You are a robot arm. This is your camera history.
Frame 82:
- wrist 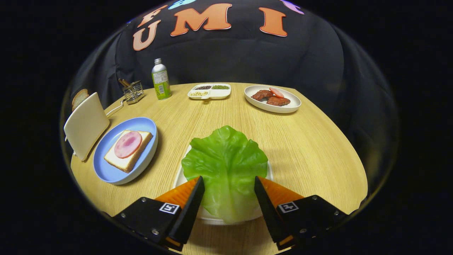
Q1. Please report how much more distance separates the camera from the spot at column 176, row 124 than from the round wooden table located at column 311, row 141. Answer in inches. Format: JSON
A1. {"estimate_in": 2.0}

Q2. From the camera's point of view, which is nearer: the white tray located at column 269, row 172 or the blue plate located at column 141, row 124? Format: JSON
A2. {"estimate": "white tray"}

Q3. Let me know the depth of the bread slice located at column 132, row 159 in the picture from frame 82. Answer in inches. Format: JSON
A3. {"estimate_in": 6.1}

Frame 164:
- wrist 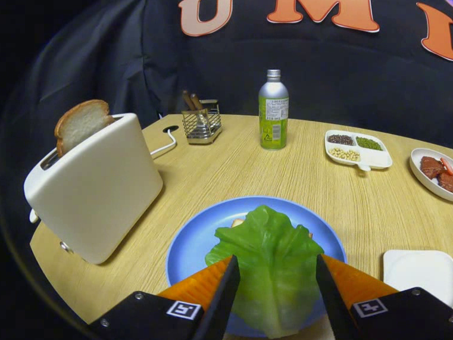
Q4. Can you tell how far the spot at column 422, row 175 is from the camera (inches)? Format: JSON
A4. {"estimate_in": 9.6}

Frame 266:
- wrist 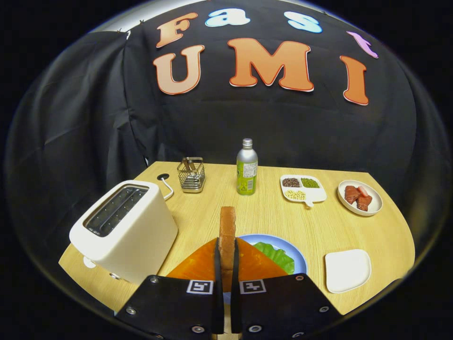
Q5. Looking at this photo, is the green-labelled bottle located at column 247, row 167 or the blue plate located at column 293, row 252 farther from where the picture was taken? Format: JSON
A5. {"estimate": "green-labelled bottle"}

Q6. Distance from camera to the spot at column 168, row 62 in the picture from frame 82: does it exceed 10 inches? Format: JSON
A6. {"estimate": true}

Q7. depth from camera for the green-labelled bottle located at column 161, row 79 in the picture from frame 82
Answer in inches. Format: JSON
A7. {"estimate_in": 13.7}

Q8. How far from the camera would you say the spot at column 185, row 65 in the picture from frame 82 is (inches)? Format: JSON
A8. {"estimate_in": 22.0}

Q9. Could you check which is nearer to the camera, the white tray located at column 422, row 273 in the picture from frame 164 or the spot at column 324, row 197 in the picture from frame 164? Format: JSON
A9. {"estimate": "white tray located at column 422, row 273 in the picture from frame 164"}

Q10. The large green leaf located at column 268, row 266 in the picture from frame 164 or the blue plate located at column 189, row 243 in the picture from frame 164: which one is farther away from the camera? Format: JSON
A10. {"estimate": "blue plate"}

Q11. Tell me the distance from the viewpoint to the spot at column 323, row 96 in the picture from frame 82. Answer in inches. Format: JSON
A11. {"estimate_in": 22.6}

